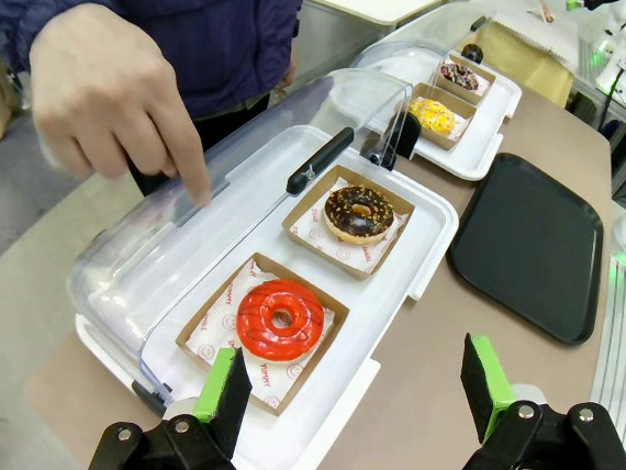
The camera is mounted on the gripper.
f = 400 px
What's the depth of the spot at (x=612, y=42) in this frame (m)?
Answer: Roughly 1.315 meters.
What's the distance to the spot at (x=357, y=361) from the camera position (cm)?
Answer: Roughly 41.7 centimeters.
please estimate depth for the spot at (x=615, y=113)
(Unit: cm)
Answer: Roughly 107.8 centimeters.
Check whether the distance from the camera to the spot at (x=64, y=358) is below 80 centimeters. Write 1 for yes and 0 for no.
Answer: 1
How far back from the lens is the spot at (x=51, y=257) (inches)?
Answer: Roughly 56.6 inches.
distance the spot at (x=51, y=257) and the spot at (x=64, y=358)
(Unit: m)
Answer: Roughly 1.343 meters.
